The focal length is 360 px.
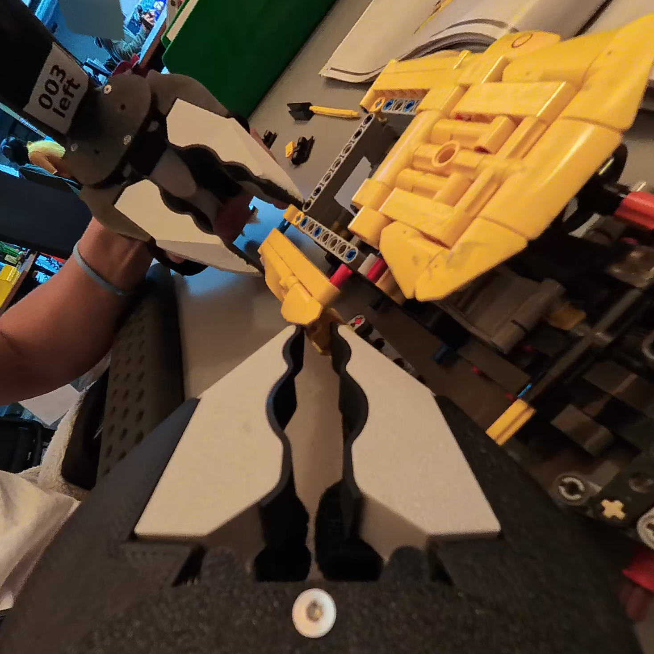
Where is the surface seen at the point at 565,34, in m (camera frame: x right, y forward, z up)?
(0.099, 0.166, 0.119)

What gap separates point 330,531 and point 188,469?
9.1 cm

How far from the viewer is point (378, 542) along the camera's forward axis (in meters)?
0.067

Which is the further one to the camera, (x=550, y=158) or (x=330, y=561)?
(x=330, y=561)

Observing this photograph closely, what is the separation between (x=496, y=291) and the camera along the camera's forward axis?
0.111 meters

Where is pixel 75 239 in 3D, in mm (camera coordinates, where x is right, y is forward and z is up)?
(-715, 1038, 236)

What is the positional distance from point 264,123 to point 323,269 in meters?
0.283

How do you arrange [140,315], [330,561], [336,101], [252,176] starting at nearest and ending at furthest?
[330,561] → [252,176] → [336,101] → [140,315]

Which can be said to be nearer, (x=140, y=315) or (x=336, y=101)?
(x=336, y=101)

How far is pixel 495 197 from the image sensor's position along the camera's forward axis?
8.5 cm

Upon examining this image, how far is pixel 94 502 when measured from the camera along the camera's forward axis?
65mm

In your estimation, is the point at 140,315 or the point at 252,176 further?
the point at 140,315

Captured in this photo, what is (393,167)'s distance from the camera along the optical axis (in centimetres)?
11.4

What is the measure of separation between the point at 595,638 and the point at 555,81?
109mm

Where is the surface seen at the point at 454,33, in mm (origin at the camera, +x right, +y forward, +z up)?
(59, 187, 135)

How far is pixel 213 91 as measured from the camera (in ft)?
1.457

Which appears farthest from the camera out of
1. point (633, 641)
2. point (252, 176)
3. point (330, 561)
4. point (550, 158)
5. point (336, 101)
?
point (336, 101)

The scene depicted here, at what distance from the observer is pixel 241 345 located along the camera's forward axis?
0.255 meters

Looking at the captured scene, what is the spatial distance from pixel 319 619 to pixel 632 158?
0.175m

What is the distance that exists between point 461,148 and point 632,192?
0.043 metres

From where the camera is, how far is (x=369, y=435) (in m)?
0.081

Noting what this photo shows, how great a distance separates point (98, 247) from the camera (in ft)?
1.114

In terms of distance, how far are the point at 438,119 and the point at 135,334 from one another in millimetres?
332
